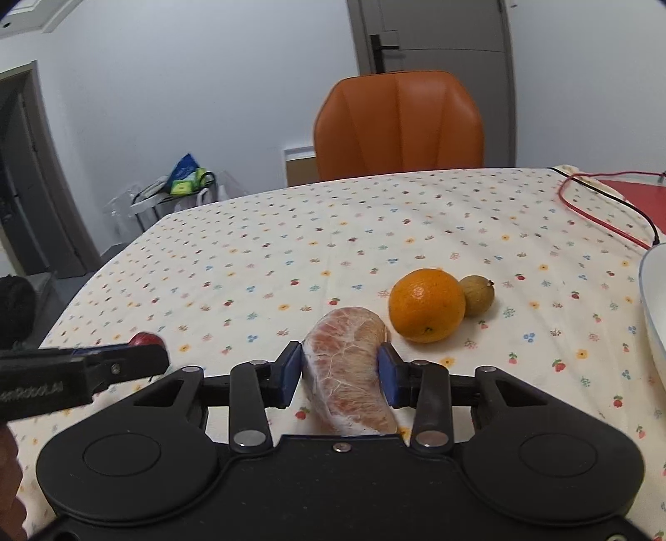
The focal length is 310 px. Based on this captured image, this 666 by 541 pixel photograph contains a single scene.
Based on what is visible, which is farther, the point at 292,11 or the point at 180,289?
the point at 292,11

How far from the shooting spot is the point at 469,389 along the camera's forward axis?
0.084 metres

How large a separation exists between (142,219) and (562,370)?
2.395 meters

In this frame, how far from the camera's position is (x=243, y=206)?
42.9cm

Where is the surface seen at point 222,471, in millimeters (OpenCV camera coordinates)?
(-22, 37, 46)

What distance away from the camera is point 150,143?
5.646 ft

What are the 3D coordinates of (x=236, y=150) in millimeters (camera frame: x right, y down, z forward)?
(-665, -778, 1757)

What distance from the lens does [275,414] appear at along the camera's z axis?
15.2 centimetres

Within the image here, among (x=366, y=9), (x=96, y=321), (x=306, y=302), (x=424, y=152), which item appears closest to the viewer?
(x=306, y=302)

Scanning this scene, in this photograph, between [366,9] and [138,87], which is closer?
[366,9]

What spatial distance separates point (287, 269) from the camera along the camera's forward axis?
0.266m

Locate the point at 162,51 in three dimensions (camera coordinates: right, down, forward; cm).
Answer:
(-115.1, -142.3, 134.2)

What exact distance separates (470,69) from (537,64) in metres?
0.416

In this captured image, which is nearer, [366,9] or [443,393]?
[443,393]

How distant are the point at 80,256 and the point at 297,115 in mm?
2329

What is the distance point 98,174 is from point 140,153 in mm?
547

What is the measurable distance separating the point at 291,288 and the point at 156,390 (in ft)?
0.569

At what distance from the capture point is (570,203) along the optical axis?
269 mm

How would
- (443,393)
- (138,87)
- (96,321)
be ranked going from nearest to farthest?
1. (443,393)
2. (96,321)
3. (138,87)

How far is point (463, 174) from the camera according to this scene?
1.299ft

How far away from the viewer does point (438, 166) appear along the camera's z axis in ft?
2.733

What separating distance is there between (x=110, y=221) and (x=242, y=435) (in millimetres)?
2817

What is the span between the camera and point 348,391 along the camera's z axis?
139mm
